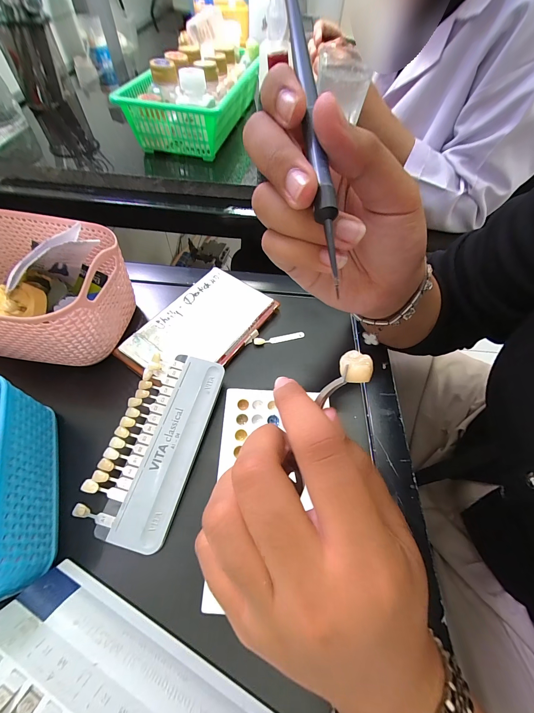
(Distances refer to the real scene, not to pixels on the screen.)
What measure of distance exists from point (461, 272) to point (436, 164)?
0.985 ft

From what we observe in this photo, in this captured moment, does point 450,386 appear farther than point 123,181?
Yes

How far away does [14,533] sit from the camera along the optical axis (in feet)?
0.512

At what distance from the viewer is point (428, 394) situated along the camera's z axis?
0.403 meters

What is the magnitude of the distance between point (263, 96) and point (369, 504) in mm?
156

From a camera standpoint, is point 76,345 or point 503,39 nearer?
point 76,345

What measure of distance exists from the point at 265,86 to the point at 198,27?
1.635 ft

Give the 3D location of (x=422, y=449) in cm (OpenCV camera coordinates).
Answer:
(22.1, 13.3, 39.1)

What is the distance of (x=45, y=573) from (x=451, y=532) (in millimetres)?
404

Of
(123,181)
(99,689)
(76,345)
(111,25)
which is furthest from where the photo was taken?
(111,25)

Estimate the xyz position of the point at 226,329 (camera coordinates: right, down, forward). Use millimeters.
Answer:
(-41, -28, 281)

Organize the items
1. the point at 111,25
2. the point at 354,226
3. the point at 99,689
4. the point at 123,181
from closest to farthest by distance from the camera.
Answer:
the point at 354,226, the point at 99,689, the point at 123,181, the point at 111,25

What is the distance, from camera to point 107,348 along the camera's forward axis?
0.840ft

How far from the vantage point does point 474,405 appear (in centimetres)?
37.6

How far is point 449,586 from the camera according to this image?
0.293m

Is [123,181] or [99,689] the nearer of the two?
[99,689]

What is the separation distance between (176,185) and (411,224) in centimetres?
30.9

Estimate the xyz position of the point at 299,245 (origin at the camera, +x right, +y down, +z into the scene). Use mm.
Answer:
(14, -46, 115)

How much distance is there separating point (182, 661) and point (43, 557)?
0.346ft

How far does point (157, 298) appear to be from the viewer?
338mm

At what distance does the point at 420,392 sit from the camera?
0.409 metres

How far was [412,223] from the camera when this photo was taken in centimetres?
12.7

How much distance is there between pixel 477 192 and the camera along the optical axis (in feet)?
1.445
